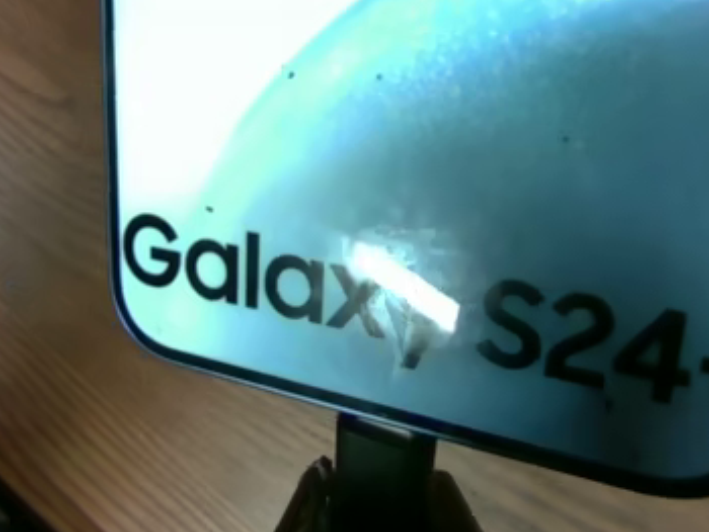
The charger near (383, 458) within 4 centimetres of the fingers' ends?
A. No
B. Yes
B

